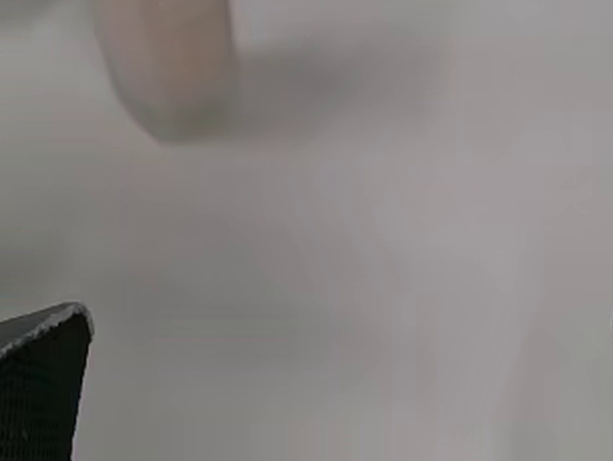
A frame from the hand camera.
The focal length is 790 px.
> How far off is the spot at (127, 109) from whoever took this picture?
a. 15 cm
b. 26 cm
b
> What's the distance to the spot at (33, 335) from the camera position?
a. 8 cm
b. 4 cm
a
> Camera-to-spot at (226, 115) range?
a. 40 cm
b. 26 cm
b
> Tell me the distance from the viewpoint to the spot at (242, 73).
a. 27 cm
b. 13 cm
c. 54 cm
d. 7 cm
a
